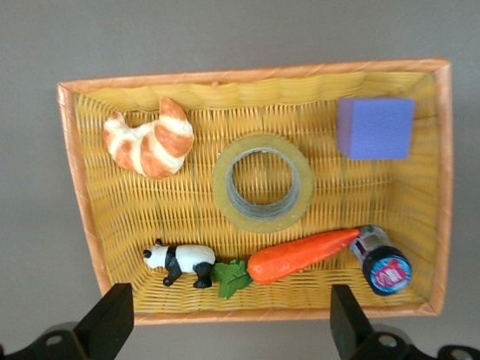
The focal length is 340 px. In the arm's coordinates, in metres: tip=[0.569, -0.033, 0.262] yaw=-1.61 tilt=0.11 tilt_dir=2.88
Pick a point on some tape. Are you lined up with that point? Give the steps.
Tape: pixel (254, 217)
Going straight down, the gripper lands at: (249, 187)
Offset right in the image: about 0.008 m
Offset up in the image: about -0.024 m
Image right, in the arm's axes = (cos(yaw), sin(yaw)) = (cos(-1.61), sin(-1.61)) = (-0.039, -0.999)
Image up, in the arm's axes = (-sin(yaw), cos(yaw)) = (0.999, -0.039)
Move = offset right * image right + offset up * image up = 0.008 * (-0.039, -0.999) + (-0.024) * (0.999, -0.039) = (-0.024, -0.007) m
New position = tip + move = (0.569, -0.033) + (-0.024, -0.007) = (0.545, -0.040) m
Distance to move = sqrt((-0.024)^2 + (-0.007)^2) = 0.025 m
Lined up (within 0.02 m)? 0.025 >= 0.02, so no
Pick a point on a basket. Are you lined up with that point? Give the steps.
Basket: pixel (403, 195)
Going straight down, the gripper lands at: (249, 187)
Offset right in the image: about 0.185 m
Offset up in the image: about -0.009 m
Image right, in the arm's axes = (cos(yaw), sin(yaw)) = (cos(-1.61), sin(-1.61)) = (-0.039, -0.999)
Image up, in the arm's axes = (-sin(yaw), cos(yaw)) = (0.999, -0.039)
Move = offset right * image right + offset up * image up = 0.185 * (-0.039, -0.999) + (-0.009) * (0.999, -0.039) = (-0.016, -0.184) m
New position = tip + move = (0.569, -0.033) + (-0.016, -0.184) = (0.553, -0.217) m
Distance to move = sqrt((-0.016)^2 + (-0.184)^2) = 0.185 m
Lined up (within 0.02 m)? 0.185 >= 0.02, so no
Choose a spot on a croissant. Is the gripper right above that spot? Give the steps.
Croissant: pixel (152, 149)
Going straight down, the gripper lands at: (249, 187)
Offset right in the image: about -0.100 m
Offset up in the image: about 0.055 m
Image right, in the arm's axes = (cos(yaw), sin(yaw)) = (cos(-1.61), sin(-1.61)) = (-0.039, -0.999)
Image up, in the arm's axes = (-sin(yaw), cos(yaw)) = (0.999, -0.039)
Move = offset right * image right + offset up * image up = -0.100 * (-0.039, -0.999) + 0.055 * (0.999, -0.039) = (0.059, 0.098) m
New position = tip + move = (0.569, -0.033) + (0.059, 0.098) = (0.628, 0.065) m
Distance to move = sqrt(0.059^2 + 0.098^2) = 0.114 m
Lined up (within 0.02 m)? 0.114 >= 0.02, so no
